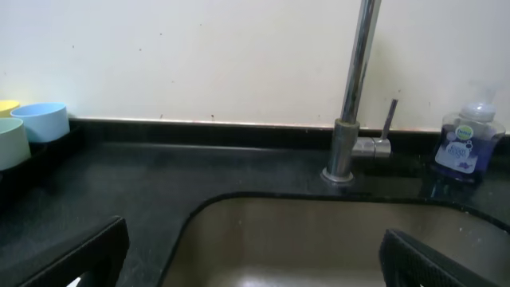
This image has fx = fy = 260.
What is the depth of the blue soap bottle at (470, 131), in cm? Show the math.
Physical span: about 15.0 cm
Opposite edges: (448, 176), (492, 89)
Apparent span = sqrt((492 - 448)^2 + (176 - 89)^2) = 97 px
Depth = focal length * physical span / apparent span = 260 * 15.0 / 97 = 40.2 cm
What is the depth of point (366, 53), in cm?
34.7
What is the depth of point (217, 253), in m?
0.39
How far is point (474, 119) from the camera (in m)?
0.41
